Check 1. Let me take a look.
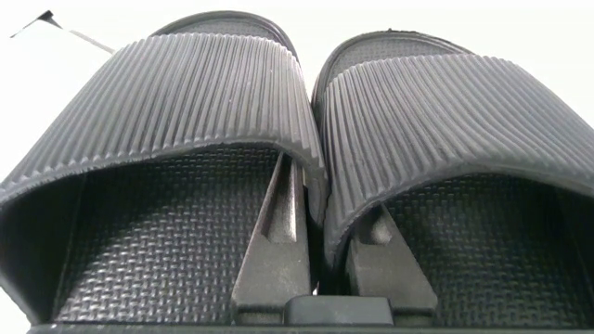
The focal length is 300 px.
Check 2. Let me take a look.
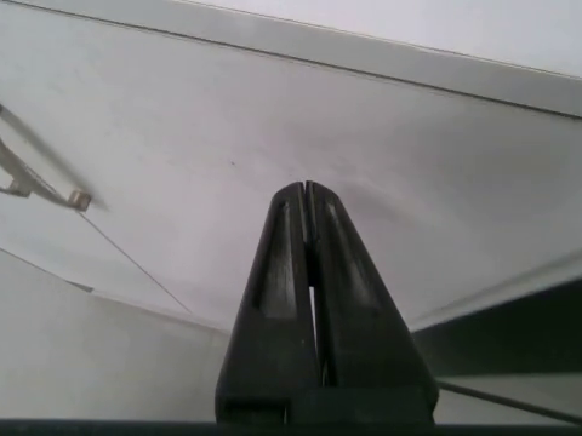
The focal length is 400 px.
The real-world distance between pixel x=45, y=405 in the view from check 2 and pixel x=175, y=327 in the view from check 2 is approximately 11 inches.
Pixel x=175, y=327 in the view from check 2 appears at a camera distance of 35 inches.
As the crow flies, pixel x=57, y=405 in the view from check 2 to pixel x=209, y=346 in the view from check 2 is 12 inches.
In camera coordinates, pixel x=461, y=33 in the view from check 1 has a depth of 13 inches.
